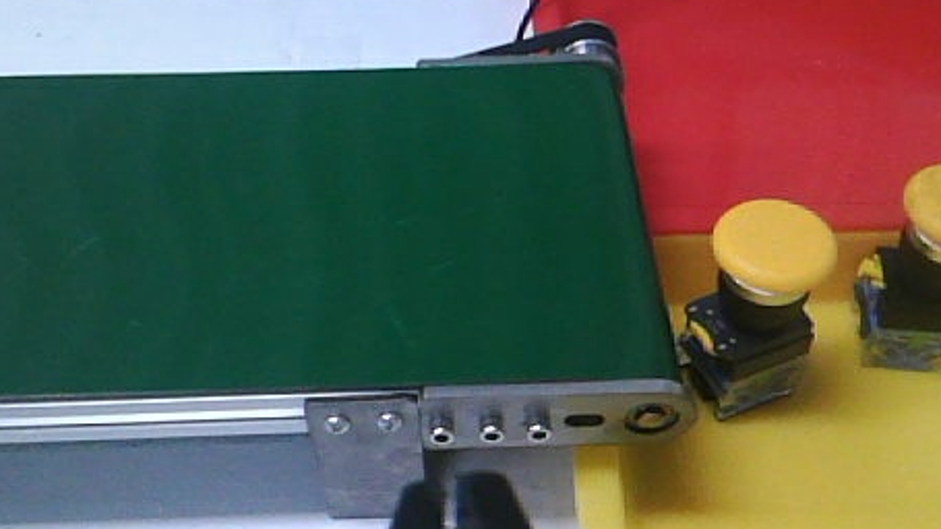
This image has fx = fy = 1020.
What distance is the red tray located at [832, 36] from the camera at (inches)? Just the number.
20.1
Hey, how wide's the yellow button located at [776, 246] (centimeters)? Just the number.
3.7
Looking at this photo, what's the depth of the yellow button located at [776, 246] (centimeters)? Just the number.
31.6
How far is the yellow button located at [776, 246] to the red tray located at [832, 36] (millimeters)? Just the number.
241
